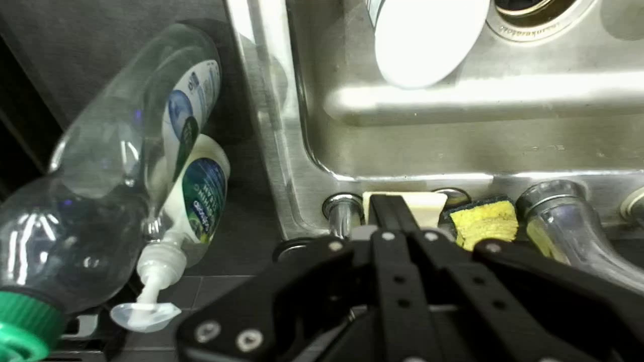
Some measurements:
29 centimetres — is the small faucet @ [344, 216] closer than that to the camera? No.
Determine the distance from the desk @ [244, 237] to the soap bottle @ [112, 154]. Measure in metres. A string stretched from the desk @ [244, 237] to the soap bottle @ [112, 154] would measure 0.272 metres.
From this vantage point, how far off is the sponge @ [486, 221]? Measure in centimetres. From where the picture was taken, the sponge @ [486, 221] is about 35.9 centimetres away.
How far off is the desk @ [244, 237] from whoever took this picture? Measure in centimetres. Relative to the camera, the desk @ [244, 237] sits at a depth of 43.0 centimetres.
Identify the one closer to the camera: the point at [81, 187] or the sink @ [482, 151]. Of the point at [81, 187] and the sink @ [482, 151], the one in front from the camera's view is the point at [81, 187].
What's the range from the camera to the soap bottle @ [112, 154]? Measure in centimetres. The z-distance from the camera to the soap bottle @ [112, 154] is 17.0 centimetres.
